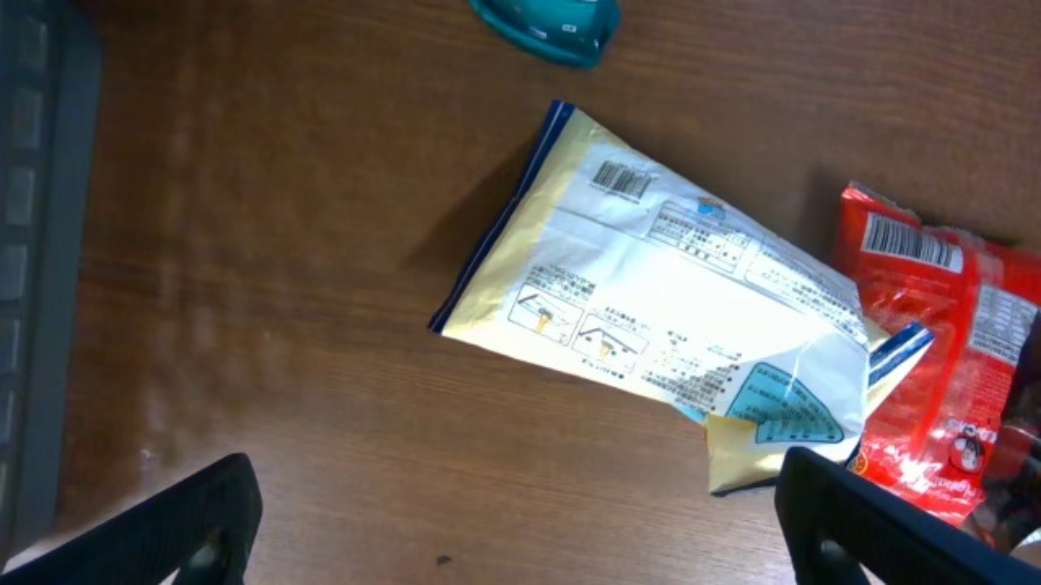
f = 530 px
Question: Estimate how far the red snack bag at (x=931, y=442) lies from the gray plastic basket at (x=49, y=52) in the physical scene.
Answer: 453 millimeters

